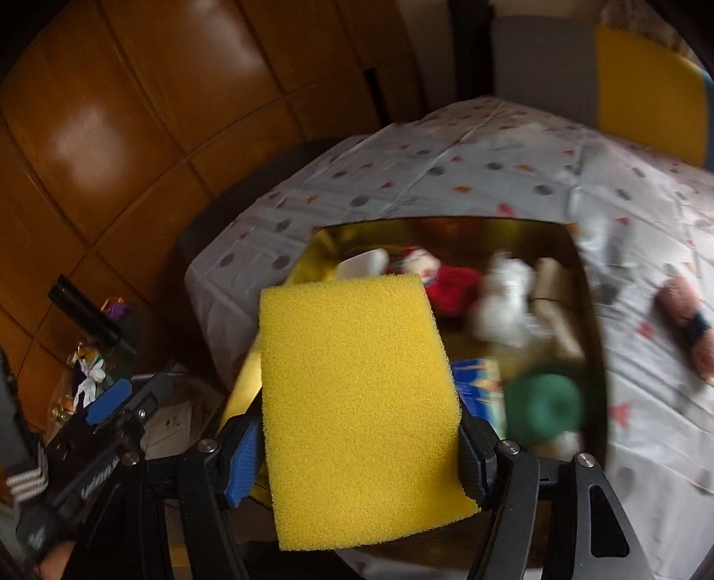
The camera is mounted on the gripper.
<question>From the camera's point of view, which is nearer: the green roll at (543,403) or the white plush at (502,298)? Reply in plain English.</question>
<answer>Of the white plush at (502,298) and the green roll at (543,403), the one nearer the lens is the green roll.</answer>
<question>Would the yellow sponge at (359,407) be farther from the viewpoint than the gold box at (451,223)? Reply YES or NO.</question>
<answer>NO.</answer>
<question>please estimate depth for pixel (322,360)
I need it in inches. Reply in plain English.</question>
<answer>Pixel (322,360) is at a depth of 3.8 in.</answer>
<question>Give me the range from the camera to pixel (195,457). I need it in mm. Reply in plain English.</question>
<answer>The depth of pixel (195,457) is 62 mm.</answer>
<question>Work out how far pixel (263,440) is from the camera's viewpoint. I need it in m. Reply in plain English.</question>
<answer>The camera is separated from pixel (263,440) by 0.086 m.</answer>
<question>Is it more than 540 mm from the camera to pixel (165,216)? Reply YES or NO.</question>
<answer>YES.</answer>
